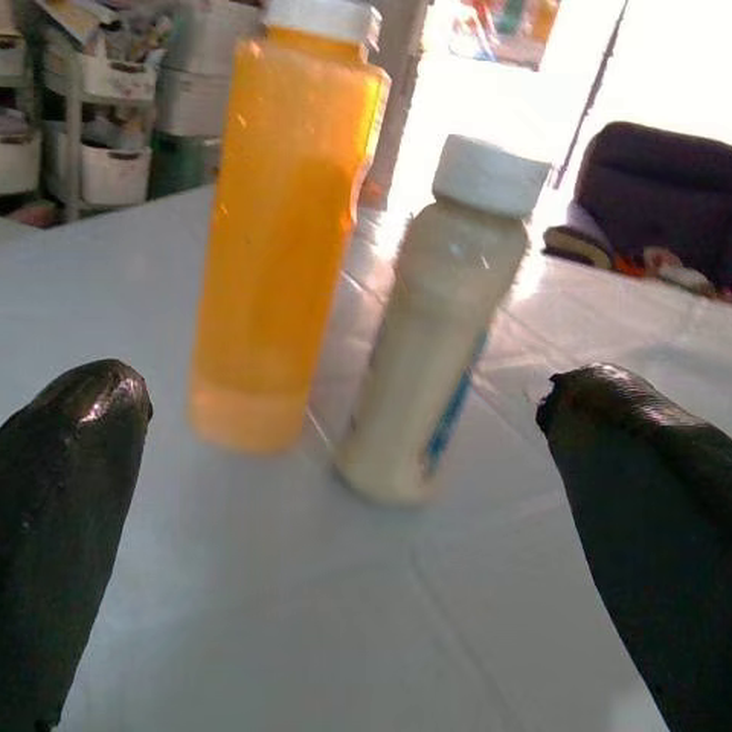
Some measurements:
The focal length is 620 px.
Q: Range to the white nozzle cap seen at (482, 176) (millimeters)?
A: 192
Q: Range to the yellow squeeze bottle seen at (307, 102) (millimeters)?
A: 201
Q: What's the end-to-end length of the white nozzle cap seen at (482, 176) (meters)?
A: 0.033
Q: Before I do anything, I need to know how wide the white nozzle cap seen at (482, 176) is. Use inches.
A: 0.7
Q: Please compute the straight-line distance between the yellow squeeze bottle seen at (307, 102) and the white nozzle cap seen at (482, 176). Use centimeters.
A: 6.1
